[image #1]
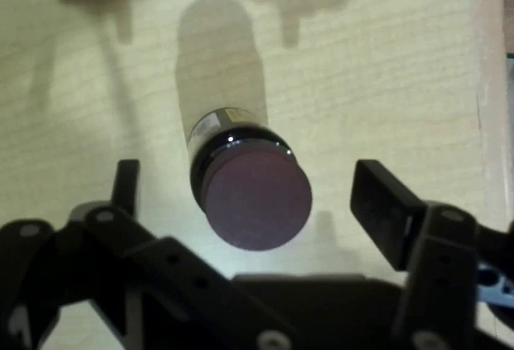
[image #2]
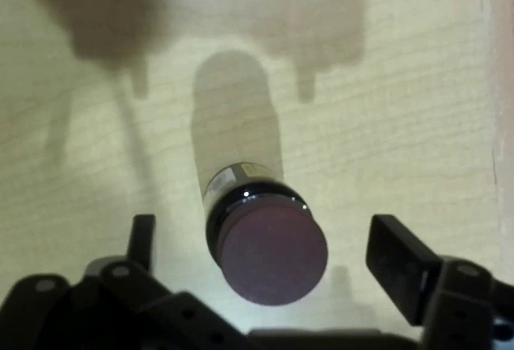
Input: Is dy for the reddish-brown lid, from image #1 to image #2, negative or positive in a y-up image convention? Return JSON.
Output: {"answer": "negative"}
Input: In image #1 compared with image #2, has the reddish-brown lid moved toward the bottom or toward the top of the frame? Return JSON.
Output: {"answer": "toward the top"}
